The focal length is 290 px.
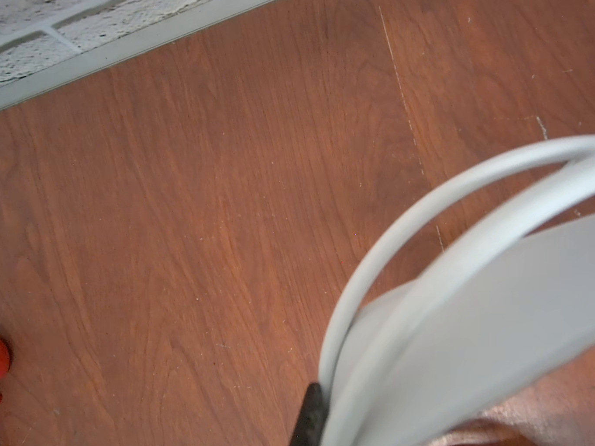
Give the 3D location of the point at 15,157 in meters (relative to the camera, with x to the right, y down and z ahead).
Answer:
(-0.277, -0.061, 0.327)

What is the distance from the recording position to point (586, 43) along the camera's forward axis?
8.09 inches

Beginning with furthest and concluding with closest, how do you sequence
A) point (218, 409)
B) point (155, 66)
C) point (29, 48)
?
point (29, 48), point (155, 66), point (218, 409)

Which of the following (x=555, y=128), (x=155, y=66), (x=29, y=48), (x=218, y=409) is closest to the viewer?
(x=555, y=128)

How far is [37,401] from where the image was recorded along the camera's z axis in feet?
1.033

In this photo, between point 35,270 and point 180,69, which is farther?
point 35,270

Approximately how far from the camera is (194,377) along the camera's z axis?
0.908 ft

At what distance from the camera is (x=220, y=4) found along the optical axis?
0.960 ft

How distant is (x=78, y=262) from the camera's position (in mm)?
307

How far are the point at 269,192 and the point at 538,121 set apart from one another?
0.736 feet

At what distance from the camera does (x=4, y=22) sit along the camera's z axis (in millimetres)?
287

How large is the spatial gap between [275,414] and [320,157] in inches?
8.37

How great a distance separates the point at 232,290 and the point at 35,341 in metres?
0.209

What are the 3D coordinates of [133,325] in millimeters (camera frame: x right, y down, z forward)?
(-150, 90, 292)

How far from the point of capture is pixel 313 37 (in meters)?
0.258

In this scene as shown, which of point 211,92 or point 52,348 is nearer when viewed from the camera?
point 211,92

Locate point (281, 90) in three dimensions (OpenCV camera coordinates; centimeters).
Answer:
(-1.2, -10.9, 26.4)

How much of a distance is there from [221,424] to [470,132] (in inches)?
12.52

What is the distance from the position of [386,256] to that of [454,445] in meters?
0.232

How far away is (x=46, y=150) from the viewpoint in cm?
31.9

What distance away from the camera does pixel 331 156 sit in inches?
9.90

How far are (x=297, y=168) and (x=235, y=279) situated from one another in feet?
0.354
